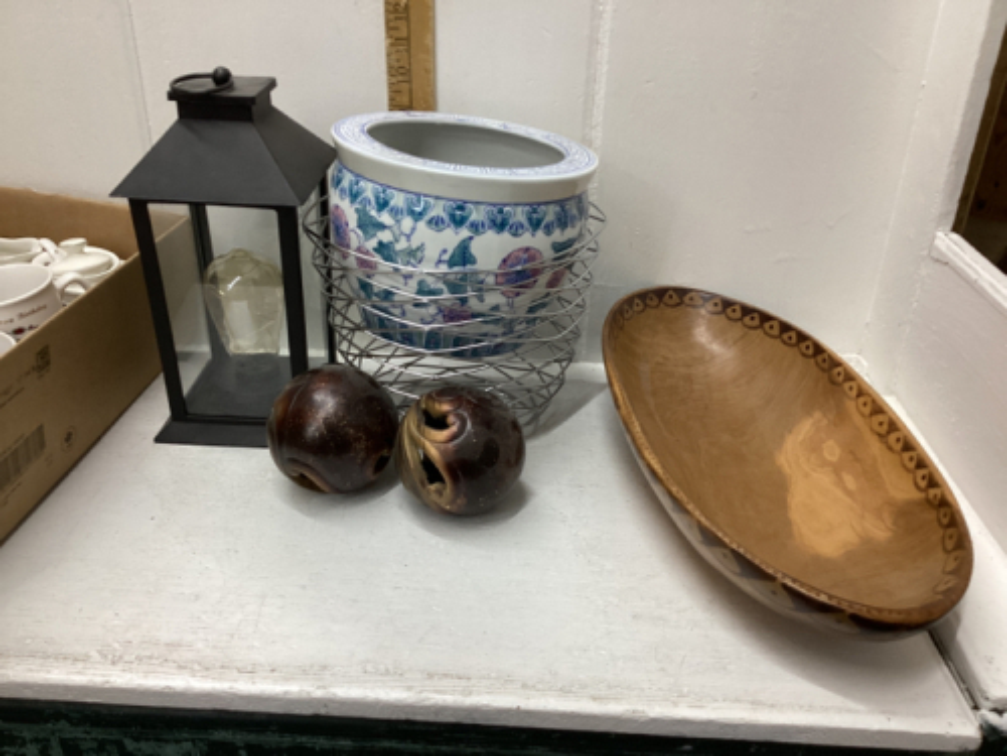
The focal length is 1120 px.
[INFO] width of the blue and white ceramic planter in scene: 17.9 centimeters.
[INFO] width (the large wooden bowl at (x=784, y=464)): 17.6 centimeters.
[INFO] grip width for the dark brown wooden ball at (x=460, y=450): 8.9 centimeters.
